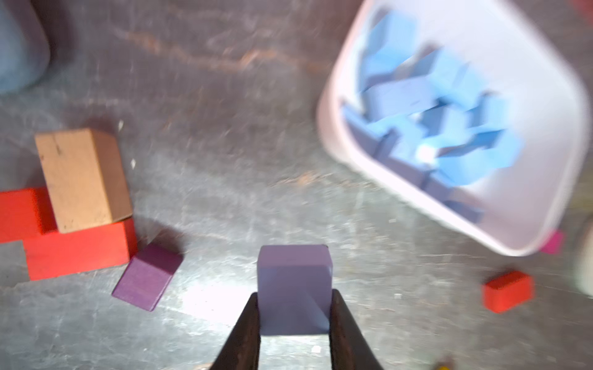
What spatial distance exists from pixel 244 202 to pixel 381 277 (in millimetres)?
165

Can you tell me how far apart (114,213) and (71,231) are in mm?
24

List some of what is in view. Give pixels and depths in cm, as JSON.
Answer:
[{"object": "pale matte blue cube", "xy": [293, 273], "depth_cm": 7.9}]

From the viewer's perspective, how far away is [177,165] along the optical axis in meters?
0.173

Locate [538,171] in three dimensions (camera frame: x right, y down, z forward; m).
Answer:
(0.248, -0.012, 0.211)

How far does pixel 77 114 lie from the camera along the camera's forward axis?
0.510 feet

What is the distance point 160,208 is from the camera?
0.562ft

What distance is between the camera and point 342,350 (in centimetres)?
6.8

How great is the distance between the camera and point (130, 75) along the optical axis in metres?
0.162

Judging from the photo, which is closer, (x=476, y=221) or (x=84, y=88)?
(x=84, y=88)

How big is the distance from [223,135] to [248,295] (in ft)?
0.451

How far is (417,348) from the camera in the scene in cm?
24.2

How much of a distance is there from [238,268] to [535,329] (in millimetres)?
416

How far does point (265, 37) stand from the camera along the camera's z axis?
18.6 centimetres

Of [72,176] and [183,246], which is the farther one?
[183,246]

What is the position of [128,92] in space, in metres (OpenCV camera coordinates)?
(-0.129, -0.067, 0.162)

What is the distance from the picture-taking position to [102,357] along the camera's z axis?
16.6 centimetres

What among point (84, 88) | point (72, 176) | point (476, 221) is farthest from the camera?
point (476, 221)
